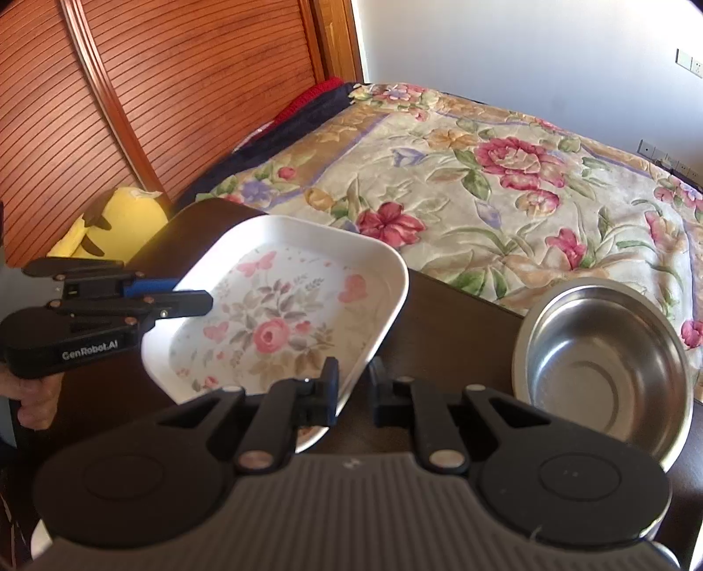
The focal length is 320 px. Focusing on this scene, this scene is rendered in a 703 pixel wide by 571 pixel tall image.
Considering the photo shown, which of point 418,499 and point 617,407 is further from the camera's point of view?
point 617,407

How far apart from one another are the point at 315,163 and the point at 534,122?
736 mm

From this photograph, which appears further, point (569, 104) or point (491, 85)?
point (491, 85)

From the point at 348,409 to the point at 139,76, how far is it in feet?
2.630

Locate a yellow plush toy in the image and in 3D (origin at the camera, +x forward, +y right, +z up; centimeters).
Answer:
[119,220], at (50.8, -46.0, 13.6)

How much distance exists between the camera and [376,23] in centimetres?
144.4

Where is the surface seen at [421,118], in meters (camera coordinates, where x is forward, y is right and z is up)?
(0.906, 0.210, 0.533)

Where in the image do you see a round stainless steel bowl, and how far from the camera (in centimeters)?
[602, 365], 16.2 centimeters

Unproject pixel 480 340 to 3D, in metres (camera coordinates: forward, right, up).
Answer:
(0.198, 0.082, -0.033)

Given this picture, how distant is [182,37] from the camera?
52.3 centimetres

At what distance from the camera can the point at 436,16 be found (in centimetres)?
123.3

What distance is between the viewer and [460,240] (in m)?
0.606

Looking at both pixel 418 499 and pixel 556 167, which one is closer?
pixel 418 499

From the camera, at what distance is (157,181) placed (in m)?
0.675

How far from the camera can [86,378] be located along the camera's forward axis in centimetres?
22.1

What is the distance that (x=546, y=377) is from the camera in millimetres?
170

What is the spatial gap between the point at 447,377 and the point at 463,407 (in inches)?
4.37

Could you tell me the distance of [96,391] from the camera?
0.699 ft

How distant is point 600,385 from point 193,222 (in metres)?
0.403
